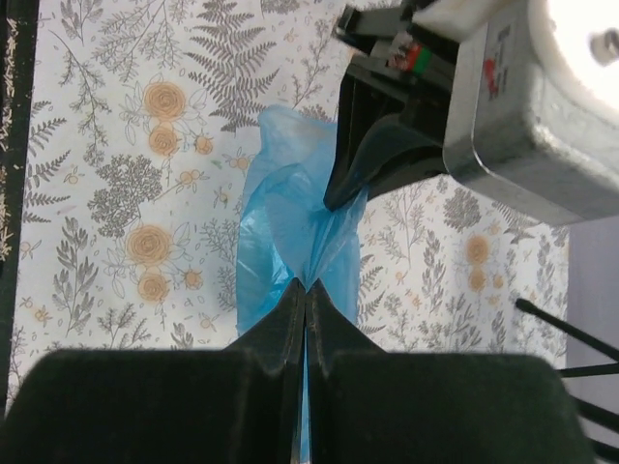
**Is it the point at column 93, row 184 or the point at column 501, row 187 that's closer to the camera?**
the point at column 501, row 187

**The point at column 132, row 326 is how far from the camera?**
~36.9 centimeters

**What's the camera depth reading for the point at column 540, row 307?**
~55.5 centimeters

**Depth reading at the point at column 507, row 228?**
~53.5 centimeters

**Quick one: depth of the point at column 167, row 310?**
~38.1 centimeters

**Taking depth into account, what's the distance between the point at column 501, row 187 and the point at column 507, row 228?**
~50.7 centimeters

